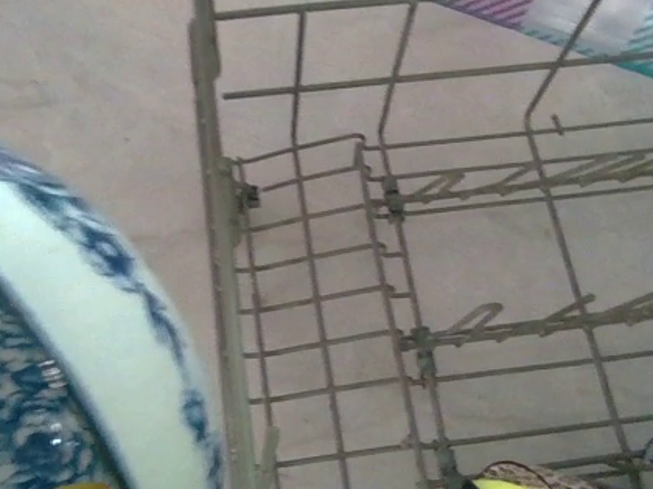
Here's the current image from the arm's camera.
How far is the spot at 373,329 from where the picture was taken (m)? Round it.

about 0.43 metres

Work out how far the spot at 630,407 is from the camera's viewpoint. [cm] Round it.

about 42 centimetres

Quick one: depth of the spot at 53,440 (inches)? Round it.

about 5 inches

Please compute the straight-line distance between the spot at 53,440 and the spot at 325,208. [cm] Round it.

about 35 centimetres

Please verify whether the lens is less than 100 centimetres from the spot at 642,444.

yes

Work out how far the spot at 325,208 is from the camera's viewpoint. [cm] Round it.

about 47 centimetres

